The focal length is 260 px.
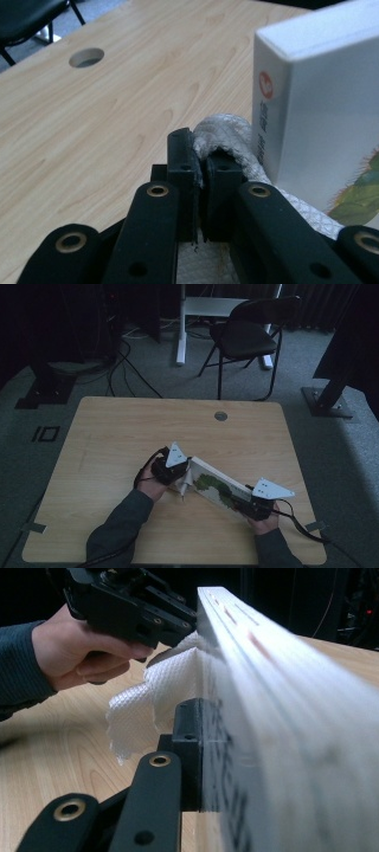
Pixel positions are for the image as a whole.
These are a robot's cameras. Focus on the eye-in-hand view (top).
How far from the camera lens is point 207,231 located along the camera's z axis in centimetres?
8.4

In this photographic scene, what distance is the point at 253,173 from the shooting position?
0.307 ft

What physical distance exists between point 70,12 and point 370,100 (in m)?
2.242

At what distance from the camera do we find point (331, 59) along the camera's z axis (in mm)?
70

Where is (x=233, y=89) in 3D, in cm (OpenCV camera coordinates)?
(4.7, -5.6, 27.8)

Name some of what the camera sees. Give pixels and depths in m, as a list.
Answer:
- cloth (222, 132): 0.102 m

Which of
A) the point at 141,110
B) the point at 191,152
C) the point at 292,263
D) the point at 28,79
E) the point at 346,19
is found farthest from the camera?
the point at 28,79

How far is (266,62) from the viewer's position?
0.076m

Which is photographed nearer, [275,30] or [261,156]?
[275,30]

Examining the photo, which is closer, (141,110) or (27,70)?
(141,110)

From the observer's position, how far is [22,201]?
0.203m

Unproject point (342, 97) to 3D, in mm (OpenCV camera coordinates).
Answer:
(54, -16, 95)

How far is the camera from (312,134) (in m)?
0.090

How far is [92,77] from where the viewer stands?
12.26 inches

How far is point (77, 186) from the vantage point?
21.1 cm

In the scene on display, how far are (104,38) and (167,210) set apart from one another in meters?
0.372

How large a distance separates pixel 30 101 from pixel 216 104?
8.55 inches

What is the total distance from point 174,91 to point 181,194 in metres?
0.214
